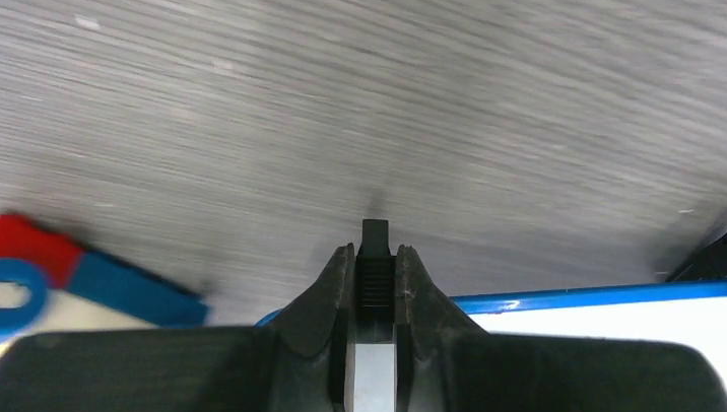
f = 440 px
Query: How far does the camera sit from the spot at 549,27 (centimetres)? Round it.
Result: 11cm.
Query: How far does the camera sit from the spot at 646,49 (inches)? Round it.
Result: 5in.
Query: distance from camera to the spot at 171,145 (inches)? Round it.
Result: 6in.
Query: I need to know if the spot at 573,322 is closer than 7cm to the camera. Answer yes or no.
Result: No.
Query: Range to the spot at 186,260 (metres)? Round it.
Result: 0.20m.
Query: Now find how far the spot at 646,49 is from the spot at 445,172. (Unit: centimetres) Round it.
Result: 7cm.
